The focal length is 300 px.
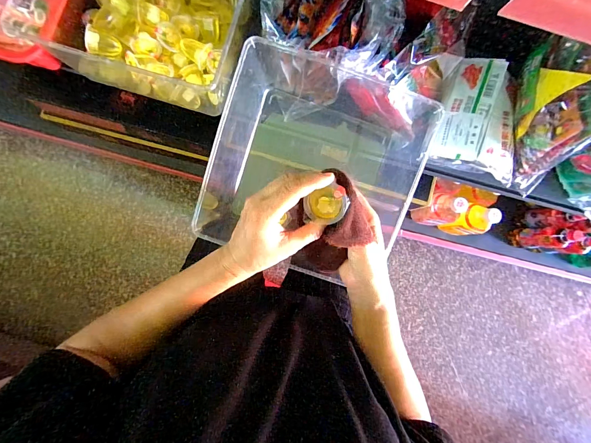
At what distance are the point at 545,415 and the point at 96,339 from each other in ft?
5.320

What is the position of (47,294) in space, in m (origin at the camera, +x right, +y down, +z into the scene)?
(-0.872, 0.256, 1.046)

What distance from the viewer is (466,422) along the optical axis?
1.148 meters

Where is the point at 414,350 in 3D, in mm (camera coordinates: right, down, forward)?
(453, 489, 1132)

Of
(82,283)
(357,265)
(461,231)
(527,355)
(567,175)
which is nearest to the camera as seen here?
(357,265)

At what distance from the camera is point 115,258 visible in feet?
3.459

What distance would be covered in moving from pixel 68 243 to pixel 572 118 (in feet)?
4.522

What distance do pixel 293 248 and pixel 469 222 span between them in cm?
77.1

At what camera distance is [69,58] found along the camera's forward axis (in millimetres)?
496

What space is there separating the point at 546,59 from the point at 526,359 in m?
1.176

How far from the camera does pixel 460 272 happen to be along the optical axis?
1152 mm

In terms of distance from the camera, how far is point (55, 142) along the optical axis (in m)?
1.071

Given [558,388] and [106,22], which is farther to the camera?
[558,388]

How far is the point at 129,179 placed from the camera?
108.0 centimetres

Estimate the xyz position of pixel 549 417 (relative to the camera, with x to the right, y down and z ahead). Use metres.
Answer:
(1.011, 0.781, 1.186)

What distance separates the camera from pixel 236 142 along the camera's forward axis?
0.502 meters

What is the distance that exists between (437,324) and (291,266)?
36.82 inches

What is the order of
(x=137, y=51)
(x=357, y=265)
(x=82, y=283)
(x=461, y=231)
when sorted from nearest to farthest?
(x=357, y=265) < (x=137, y=51) < (x=461, y=231) < (x=82, y=283)

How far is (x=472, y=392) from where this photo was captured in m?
1.146

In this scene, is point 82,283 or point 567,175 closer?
point 567,175

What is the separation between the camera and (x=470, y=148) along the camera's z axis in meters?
0.531

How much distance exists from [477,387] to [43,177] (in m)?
1.799

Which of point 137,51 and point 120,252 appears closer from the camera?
point 137,51
